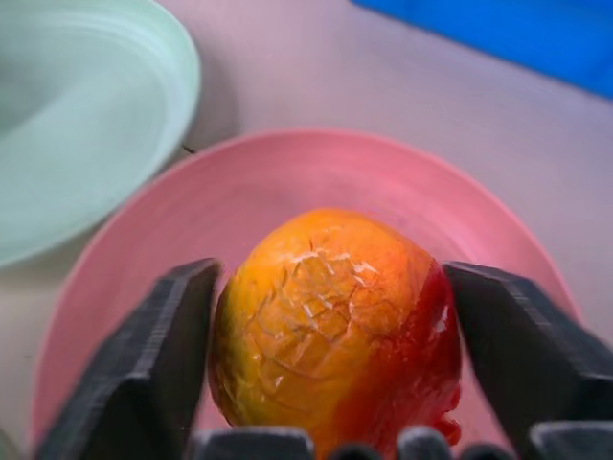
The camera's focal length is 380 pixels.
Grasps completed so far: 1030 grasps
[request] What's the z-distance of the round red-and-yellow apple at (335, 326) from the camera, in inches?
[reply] 3.0 inches
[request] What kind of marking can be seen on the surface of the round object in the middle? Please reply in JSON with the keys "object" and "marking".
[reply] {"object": "round object", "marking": "network of crack-like lines"}
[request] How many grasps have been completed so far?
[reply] So far, 1030 grasps have been completed.
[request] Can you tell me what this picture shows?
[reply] A shiny round orange, yellow and red object sits between dark gripper fingers over a pink plate, with a pale green plate and something bright blue nearby.
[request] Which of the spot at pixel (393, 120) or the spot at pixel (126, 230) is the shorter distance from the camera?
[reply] The spot at pixel (126, 230)
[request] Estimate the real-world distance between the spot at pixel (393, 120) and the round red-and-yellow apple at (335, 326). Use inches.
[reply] 6.8 inches
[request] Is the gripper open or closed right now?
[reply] The gripper is open, with its fingers spread apart.
